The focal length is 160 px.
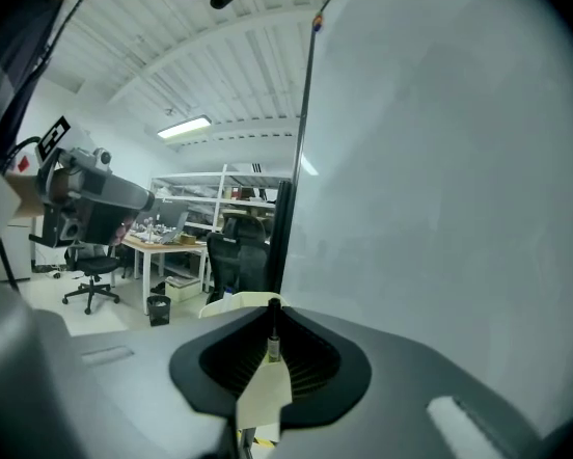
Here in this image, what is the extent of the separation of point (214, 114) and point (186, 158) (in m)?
1.45

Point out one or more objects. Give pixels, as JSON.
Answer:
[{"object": "marker", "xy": [273, 340]}]

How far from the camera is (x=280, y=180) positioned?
2.13m

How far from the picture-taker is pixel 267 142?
2669mm

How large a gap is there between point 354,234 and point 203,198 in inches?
96.74

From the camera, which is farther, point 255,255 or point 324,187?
point 255,255

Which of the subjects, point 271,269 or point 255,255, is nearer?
point 271,269

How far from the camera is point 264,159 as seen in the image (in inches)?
107.59

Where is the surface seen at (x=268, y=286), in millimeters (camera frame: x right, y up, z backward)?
(-28, -89, -238)

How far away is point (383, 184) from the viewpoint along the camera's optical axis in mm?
113

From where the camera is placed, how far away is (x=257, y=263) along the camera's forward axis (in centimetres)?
91.9

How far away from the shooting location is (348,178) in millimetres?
149

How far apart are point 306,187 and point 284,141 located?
9.346 ft

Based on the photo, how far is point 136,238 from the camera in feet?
4.42

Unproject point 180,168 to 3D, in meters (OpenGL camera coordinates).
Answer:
(-2.521, 1.464, -3.137)

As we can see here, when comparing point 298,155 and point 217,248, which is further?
point 217,248

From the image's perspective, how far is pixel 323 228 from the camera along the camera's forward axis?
17.5cm

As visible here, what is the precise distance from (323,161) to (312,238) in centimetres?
9.6
